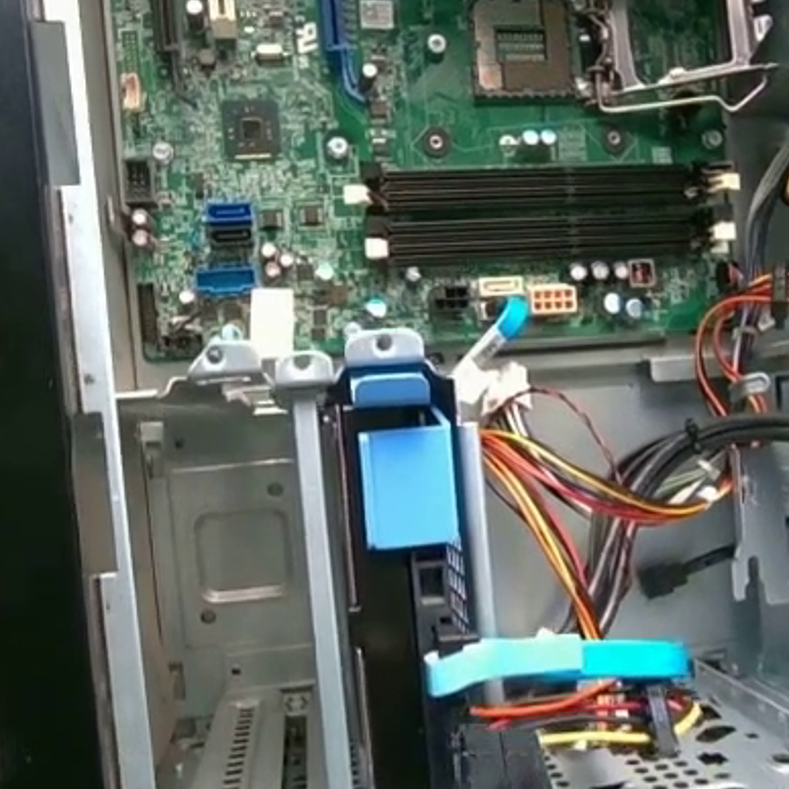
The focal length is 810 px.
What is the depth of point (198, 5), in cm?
29.4
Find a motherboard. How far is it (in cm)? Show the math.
Position in the image: (367, 141)
Opposite edges: (123, 155), (722, 134)
Size in the image = sqrt((722 - 123)^2 + (155 - 134)^2) = 599 px
True size: about 24.1 cm
Depth = focal length * true size / size in the image = 810 * 24.1 / 599 = 32.6 cm
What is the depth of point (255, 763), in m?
0.250
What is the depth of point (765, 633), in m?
0.351
